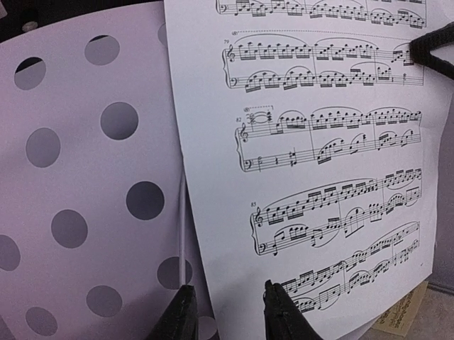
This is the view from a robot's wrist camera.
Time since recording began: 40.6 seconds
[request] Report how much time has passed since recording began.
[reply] 40.6 seconds
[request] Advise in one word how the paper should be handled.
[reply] Gently
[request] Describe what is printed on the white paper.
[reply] It is printed with rows of black musical notes on staves.
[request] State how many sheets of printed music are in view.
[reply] There is one sheet of printed music.
[request] Before approaching the round-holed stand at column 85, row 177, how far must I move horizontally and vertically to be lined up?
[reply] Translate 72 mm left and 35 mm up.
[request] How far to go forward till I'm level with the round-holed stand at column 85, row 177?
[reply] 36 mm from the fingertips.
